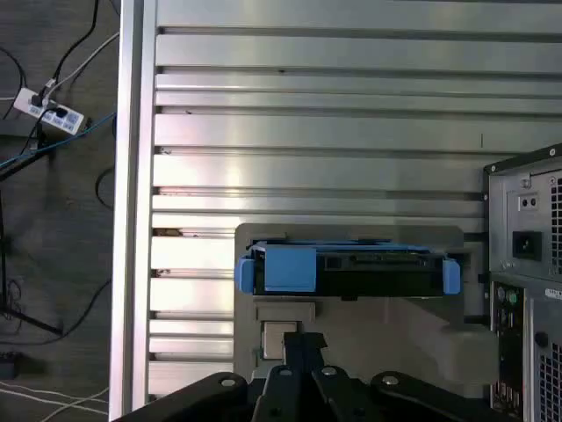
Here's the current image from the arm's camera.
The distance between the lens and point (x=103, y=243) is 117.0 cm.
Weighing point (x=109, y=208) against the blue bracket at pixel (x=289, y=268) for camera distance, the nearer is the blue bracket at pixel (x=289, y=268).
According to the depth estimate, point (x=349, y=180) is 34.0 cm from the camera.
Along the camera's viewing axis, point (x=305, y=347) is 14.2 cm out.
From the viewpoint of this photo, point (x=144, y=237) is 33.7 cm away.
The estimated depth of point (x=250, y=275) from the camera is 17.5 cm.
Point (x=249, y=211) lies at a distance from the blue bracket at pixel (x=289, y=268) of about 16.9 cm.
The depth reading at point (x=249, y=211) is 34.1 cm.
